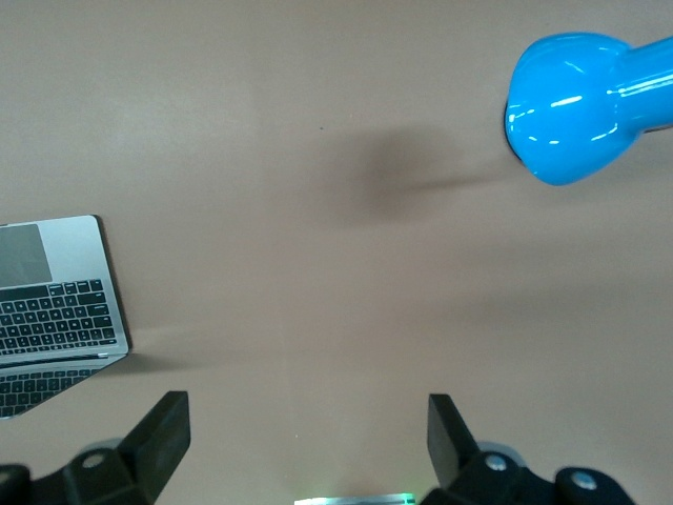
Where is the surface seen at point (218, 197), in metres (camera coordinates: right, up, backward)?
(-0.166, 0.078, -0.559)

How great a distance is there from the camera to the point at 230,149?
0.545 meters

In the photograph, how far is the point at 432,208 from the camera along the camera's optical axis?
557mm

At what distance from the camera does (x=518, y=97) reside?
323mm

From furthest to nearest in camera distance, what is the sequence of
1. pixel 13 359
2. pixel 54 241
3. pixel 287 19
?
pixel 13 359 → pixel 54 241 → pixel 287 19

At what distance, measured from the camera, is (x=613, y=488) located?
9.3 cm

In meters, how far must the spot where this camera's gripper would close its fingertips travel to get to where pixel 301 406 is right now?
0.498

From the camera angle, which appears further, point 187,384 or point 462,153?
point 187,384

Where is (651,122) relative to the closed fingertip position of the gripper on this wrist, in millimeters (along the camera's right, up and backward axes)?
(223, 149, -110)

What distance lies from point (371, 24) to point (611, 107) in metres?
0.329

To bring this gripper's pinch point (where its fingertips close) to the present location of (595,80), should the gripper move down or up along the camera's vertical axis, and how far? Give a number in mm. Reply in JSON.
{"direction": "up", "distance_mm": 181}

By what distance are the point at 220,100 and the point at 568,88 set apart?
1.343 ft

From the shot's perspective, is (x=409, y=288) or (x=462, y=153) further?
(x=409, y=288)

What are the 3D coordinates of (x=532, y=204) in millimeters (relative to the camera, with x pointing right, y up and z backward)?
(264, 68, -553)

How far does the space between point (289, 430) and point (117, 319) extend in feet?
1.020

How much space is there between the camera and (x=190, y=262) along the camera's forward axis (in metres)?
0.580

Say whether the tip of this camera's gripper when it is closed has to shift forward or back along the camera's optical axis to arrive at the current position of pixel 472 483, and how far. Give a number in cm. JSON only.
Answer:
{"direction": "back", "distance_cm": 6.8}

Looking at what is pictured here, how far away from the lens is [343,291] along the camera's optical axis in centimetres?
58.5

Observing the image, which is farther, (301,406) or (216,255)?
(301,406)

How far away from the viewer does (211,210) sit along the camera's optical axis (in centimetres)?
56.4

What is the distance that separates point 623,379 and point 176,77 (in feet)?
2.521

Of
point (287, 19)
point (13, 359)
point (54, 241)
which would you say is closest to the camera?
point (287, 19)

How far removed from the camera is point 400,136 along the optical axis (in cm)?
53.7

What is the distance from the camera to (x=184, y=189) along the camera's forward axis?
1.831 feet

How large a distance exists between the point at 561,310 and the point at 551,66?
39.6 centimetres

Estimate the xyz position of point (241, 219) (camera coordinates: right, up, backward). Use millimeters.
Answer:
(-136, 48, -566)
